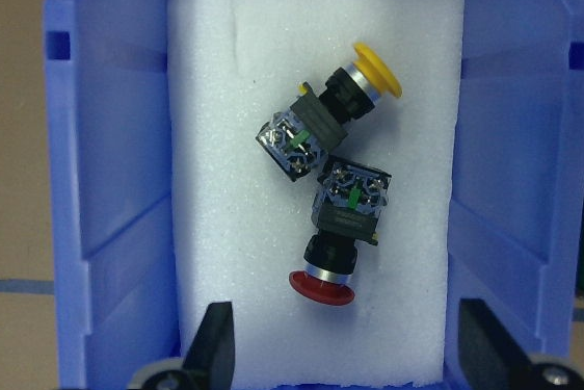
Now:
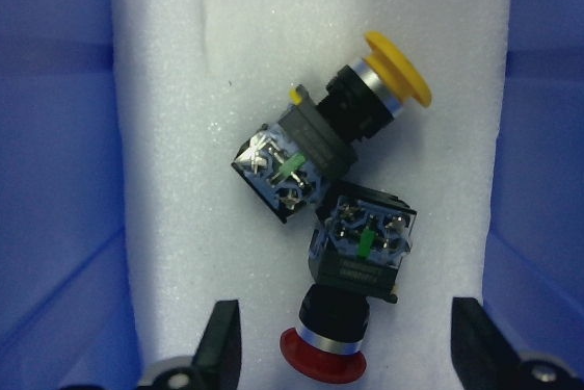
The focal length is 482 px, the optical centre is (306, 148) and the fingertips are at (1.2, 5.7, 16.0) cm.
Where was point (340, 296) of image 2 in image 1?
[335, 238]
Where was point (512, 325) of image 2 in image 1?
[472, 269]
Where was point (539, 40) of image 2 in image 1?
[480, 49]
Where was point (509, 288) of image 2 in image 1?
[469, 241]
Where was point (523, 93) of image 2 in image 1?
[473, 90]
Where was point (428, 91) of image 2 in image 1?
[399, 85]
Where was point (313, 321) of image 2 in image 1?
[315, 259]
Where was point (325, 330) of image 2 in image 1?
[324, 264]
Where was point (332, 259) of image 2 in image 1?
[328, 209]
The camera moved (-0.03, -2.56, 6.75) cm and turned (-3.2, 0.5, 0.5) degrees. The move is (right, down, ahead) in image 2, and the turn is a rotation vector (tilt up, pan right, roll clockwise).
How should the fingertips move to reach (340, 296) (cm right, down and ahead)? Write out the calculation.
Match in image 1: (335, 238)
Lens distortion: small
Without the rotation = (335, 238) rotated by (3.2, -0.5, -0.5) degrees = (331, 210)
Parallax in y = 210 - 296 = -86 px
Pixels from centre = 210 - 148 = 62 px
Depth = (focal length * move down - pixels from centre * move ahead) / parallax = (482 * (-2.56) - 62 * 6.75) / (-86) = (-1233.92 - 418.5) / (-86) = -1652.42 / (-86) = 19.2 cm
Right of the camera = (x - centre x) * depth / focal length = (340 - 306) * 19.2 / 482 = 1.4 cm
Down from the camera = (y - centre y) * depth / focal length = (296 - 148) * 19.2 / 482 = 5.9 cm
Offset = (right, down, depth) - fingertips = (1.4, 5.9, 19.2) - (1.2, 5.7, 16.0) = (0.2, 0.2, 3.2) cm
Between the fingers? no
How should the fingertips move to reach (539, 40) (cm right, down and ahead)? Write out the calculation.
Match in image 1: (480, 49)
Lens distortion: small
Without the rotation = (480, 49) rotated by (3.2, -0.5, -0.5) degrees = (477, 19)
Parallax in x = 477 - 539 = -62 px
Pixels from centre = 477 - 306 = 171 px
Depth = (focal length * move right - pixels from centre * move ahead) / parallax = (482 * (-0.03) - 171 * 6.75) / (-62) = (-14.46 - 1154.25) / (-62) = -1168.71 / (-62) = 18.9 cm
Right of the camera = (x - centre x) * depth / focal length = (539 - 306) * 18.9 / 482 = 9.1 cm
Down from the camera = (y - centre y) * depth / focal length = (40 - 148) * 18.9 / 482 = -4.2 cm
Offset = (right, down, depth) - fingertips = (9.1, -4.2, 18.9) - (1.2, 5.7, 16.0) = (7.9, -9.9, 2.9) cm
Between the fingers? no
